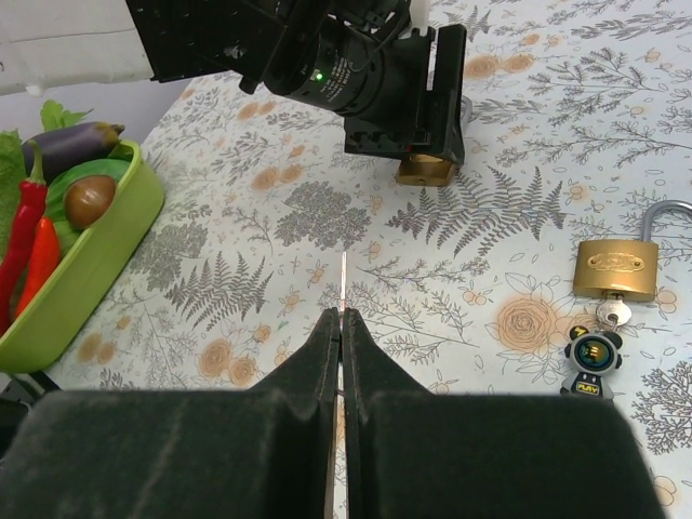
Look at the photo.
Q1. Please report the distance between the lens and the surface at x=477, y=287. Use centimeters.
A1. 33.9 cm

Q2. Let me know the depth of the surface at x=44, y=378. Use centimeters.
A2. 53.5 cm

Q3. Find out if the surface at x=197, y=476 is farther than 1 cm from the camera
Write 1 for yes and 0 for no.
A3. 1

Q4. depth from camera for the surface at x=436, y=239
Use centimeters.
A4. 38.0 cm

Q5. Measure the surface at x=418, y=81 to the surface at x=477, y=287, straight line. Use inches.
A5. 6.5 in

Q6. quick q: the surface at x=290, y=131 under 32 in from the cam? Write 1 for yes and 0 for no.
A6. 1

